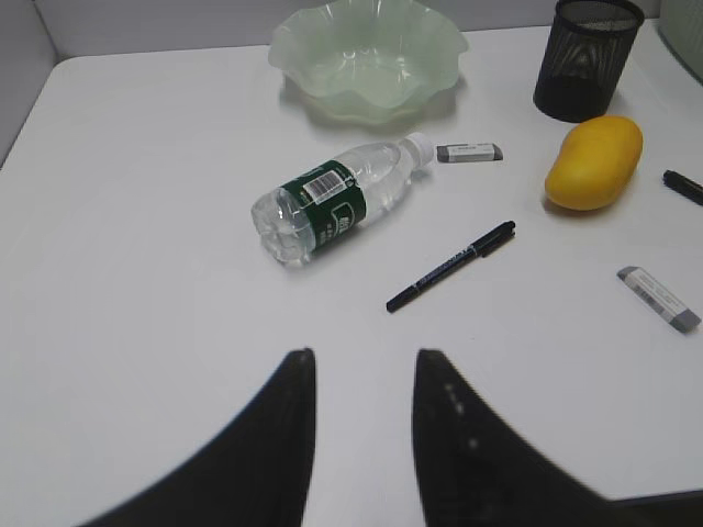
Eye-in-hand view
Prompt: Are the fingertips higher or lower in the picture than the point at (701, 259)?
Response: Lower.

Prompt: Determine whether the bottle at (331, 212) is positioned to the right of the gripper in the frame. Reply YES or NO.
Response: NO.

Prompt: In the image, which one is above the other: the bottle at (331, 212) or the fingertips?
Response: The bottle at (331, 212).

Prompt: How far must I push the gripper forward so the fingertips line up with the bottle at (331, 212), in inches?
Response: Around 11.9 in.

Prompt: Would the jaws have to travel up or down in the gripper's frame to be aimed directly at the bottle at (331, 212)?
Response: Down.

